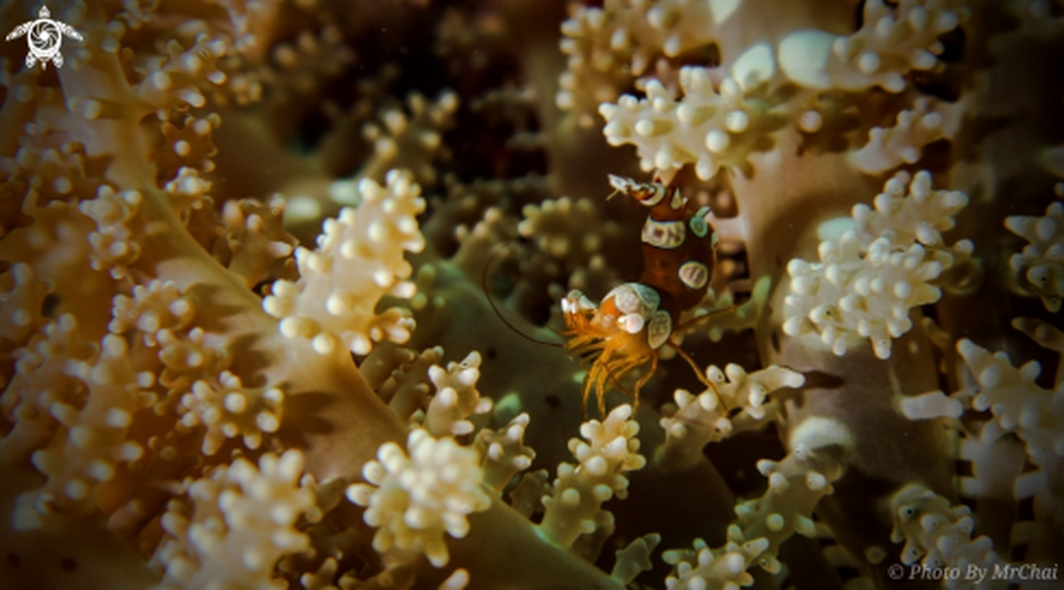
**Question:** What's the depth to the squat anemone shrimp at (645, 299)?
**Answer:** Approximately 4.1 cm.

